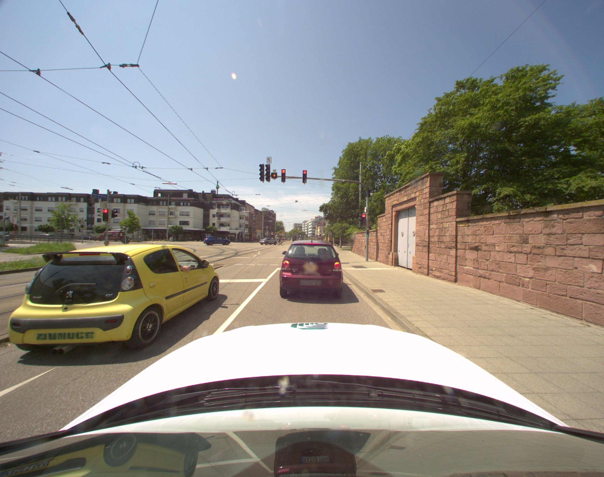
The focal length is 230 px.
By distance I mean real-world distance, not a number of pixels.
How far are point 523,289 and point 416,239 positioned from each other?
4668 mm

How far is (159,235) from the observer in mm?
65646

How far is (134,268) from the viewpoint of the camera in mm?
3169

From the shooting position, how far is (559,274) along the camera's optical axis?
13.5ft

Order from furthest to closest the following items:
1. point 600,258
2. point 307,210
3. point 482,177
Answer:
1. point 307,210
2. point 482,177
3. point 600,258

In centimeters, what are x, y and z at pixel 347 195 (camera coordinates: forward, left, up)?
(2767, -502, 500)

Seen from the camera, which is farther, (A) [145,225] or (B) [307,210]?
(A) [145,225]

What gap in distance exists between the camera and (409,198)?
10.1 meters

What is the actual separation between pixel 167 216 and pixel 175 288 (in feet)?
212

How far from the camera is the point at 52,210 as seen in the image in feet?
204

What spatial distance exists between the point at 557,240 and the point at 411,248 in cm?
627

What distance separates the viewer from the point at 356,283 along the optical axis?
7.28 m

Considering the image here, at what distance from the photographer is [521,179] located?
39.9ft

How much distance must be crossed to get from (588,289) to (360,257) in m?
14.4

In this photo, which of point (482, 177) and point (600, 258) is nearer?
point (600, 258)

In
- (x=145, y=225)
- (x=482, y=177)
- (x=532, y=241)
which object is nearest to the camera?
(x=532, y=241)

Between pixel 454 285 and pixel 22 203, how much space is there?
325ft

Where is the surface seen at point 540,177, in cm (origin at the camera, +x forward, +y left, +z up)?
(1112, -1152, 288)

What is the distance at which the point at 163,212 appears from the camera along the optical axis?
6508cm

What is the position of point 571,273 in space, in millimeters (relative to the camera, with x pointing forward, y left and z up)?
(3942, -4619, -628)

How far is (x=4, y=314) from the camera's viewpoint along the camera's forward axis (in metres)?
4.38

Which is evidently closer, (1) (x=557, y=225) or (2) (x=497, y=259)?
(1) (x=557, y=225)

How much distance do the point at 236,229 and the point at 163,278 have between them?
71772 mm
